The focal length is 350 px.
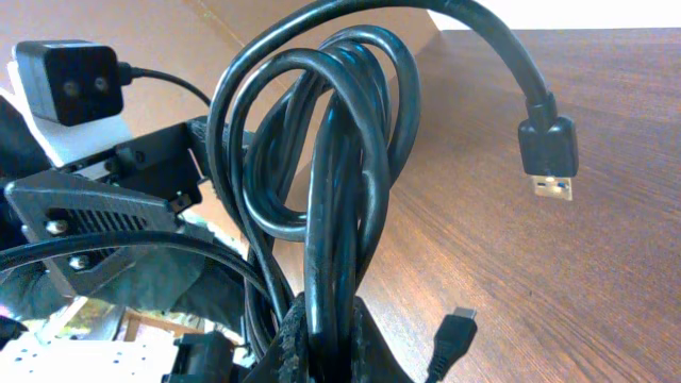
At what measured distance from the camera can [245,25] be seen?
31.76 inches

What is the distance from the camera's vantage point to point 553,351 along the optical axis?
325 millimetres

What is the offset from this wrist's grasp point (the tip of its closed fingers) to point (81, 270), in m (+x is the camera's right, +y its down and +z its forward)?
(-0.129, 0.006, 0.078)

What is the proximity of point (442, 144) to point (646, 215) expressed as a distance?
334 millimetres

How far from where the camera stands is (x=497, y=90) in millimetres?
624

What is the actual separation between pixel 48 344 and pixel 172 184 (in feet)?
1.10

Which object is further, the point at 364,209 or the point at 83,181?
the point at 83,181

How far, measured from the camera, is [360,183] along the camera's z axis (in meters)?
0.09

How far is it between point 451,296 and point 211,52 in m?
0.74

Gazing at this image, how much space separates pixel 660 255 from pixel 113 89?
1.532 feet

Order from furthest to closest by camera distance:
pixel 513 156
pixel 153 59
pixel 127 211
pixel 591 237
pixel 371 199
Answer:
pixel 153 59
pixel 513 156
pixel 591 237
pixel 127 211
pixel 371 199

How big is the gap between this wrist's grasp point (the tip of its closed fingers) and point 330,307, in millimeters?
20

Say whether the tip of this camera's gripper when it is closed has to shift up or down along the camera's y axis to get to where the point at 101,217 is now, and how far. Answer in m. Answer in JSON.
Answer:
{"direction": "up", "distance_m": 0.021}

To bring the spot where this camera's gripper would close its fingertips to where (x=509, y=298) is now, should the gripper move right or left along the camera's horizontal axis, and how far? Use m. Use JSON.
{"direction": "right", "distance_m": 0.192}

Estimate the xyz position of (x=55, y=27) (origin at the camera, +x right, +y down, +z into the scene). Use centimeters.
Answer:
(-58.5, -33.8, 71.1)

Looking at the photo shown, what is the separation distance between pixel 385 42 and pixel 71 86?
18.7cm

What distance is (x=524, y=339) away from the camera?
1.141 feet

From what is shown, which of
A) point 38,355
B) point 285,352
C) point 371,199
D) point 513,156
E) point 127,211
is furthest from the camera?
point 513,156

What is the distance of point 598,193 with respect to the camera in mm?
389

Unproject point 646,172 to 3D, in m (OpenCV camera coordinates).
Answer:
(0.332, -0.018, 0.368)

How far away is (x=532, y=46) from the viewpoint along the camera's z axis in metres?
0.64

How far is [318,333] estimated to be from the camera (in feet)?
0.24

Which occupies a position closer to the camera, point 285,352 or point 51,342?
point 285,352

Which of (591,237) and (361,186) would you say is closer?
(361,186)

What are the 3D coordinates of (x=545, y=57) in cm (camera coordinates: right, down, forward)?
(35.7, -22.7, 59.0)

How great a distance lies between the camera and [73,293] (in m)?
0.17

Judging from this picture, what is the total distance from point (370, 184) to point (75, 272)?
0.558 feet
